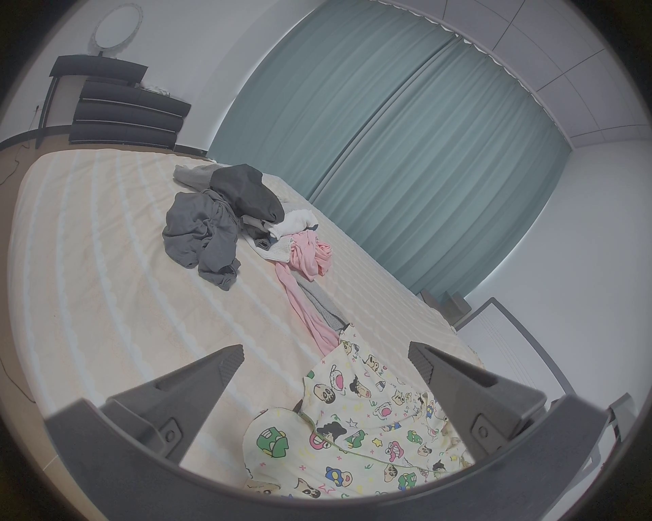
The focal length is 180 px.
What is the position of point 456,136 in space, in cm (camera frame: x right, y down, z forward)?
(108.8, -102.8, 105.2)

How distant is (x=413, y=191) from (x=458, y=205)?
1.358 ft

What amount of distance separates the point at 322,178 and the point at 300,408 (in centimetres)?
160.0

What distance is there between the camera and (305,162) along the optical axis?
148.8 cm

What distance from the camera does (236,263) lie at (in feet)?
1.13

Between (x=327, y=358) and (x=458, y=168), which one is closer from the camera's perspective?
(x=327, y=358)

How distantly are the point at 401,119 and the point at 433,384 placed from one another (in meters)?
1.75

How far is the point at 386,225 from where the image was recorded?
1.45m

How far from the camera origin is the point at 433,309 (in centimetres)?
122.4

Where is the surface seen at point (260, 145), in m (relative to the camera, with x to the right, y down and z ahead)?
(-0.669, -1.185, 1.554)

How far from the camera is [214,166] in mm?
448

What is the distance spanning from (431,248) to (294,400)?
155.4 cm

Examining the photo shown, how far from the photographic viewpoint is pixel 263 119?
4.763 feet

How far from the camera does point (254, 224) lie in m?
0.48

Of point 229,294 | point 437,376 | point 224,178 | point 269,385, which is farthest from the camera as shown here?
point 224,178

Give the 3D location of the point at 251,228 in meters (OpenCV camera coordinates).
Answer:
(-0.212, -0.090, 0.474)

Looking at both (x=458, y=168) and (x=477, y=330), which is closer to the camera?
(x=477, y=330)

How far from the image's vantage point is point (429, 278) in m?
1.54

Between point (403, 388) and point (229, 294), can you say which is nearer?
point (229, 294)

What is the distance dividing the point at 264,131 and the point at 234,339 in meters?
1.97

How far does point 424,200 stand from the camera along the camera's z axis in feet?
4.26

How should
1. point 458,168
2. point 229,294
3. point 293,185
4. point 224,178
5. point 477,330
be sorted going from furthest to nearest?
point 293,185 → point 458,168 → point 477,330 → point 224,178 → point 229,294

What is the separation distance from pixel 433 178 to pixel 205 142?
2532 mm
